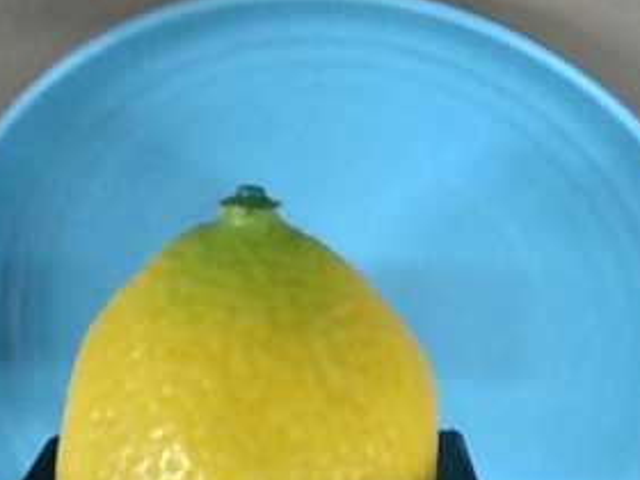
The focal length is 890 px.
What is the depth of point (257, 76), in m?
0.197
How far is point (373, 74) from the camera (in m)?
0.193
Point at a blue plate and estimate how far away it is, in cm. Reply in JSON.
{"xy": [563, 257], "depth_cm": 20.1}
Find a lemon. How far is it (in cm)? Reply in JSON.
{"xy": [250, 460], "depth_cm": 10.8}
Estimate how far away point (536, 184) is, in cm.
19.6
